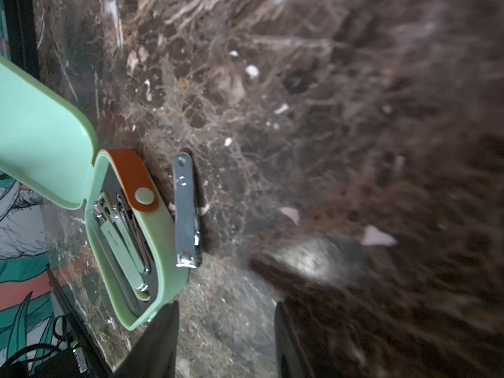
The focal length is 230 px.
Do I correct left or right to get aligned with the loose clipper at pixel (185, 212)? Left.
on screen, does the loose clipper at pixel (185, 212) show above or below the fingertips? Above.
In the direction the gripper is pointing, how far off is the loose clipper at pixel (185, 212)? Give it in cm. Approximately 4.1 centimetres.
